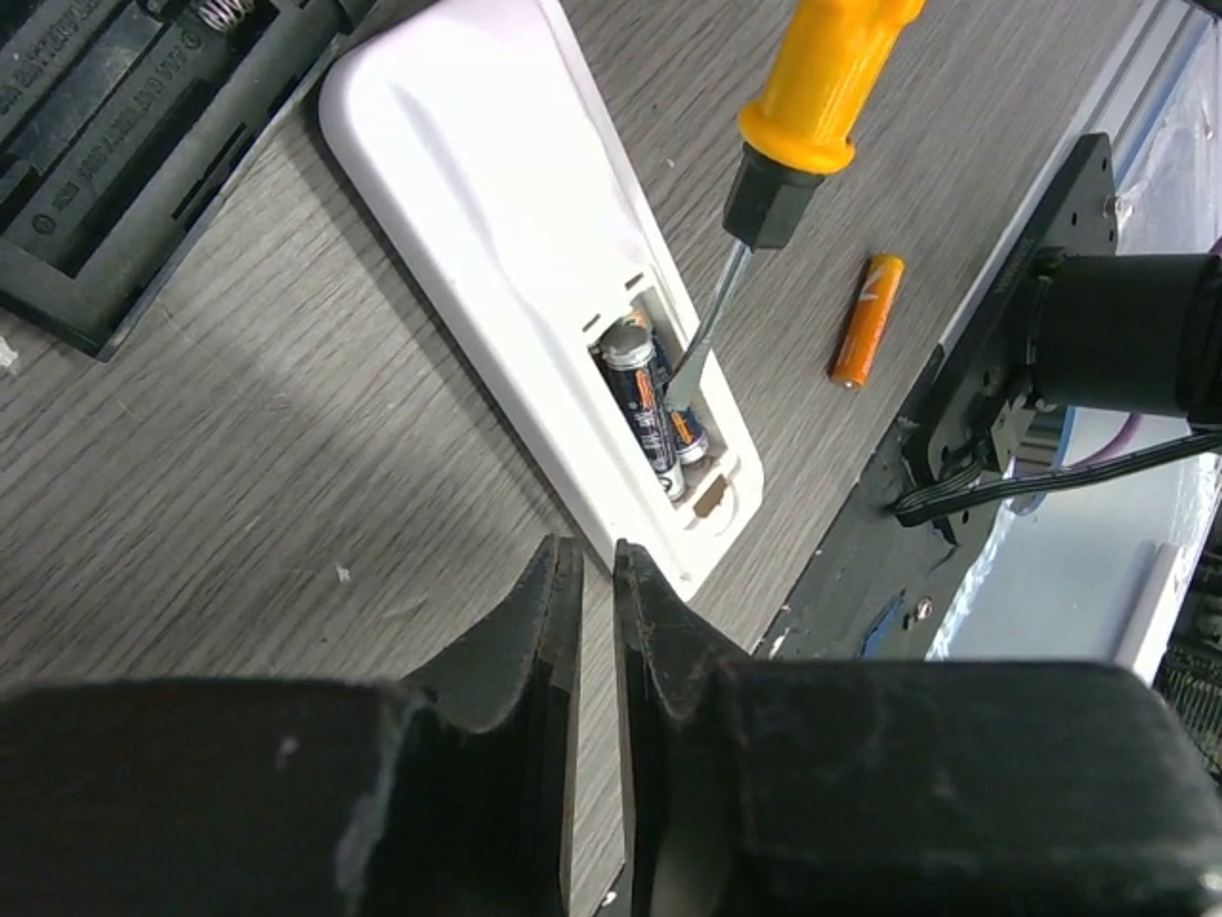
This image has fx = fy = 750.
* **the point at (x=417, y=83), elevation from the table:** 1.7 cm.
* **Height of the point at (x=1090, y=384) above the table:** 3.9 cm.
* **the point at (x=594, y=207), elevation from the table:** 1.9 cm.
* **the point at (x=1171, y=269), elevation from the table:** 5.8 cm.
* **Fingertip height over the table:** 2.3 cm.
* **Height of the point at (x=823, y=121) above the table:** 6.4 cm.
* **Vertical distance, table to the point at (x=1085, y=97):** 0.0 cm.
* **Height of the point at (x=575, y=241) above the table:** 2.0 cm.
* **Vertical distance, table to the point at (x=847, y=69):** 6.8 cm.
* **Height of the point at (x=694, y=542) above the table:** 2.0 cm.
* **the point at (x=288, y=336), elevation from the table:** 0.0 cm.
